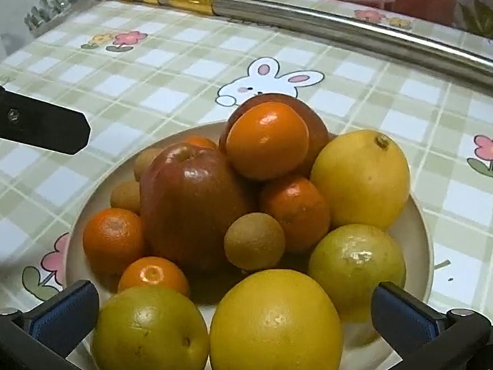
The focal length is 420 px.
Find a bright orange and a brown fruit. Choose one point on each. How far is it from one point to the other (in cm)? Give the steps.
Bright orange: pixel (266, 144), depth ~ 18.6 cm
Brown fruit: pixel (192, 192), depth ~ 19.3 cm
Offset across the image ~ 4.0 cm
Depth offset = 19.3 - 18.6 = 0.7 cm
Straight-line distance = sqrt(offset across the image**2 + depth offset**2) = sqrt(4.0**2 + 0.7**2) = 4.1 cm
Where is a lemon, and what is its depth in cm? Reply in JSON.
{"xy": [275, 336], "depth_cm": 13.6}
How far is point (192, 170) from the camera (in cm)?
19.8
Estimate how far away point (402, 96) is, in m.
0.339
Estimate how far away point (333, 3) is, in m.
0.517
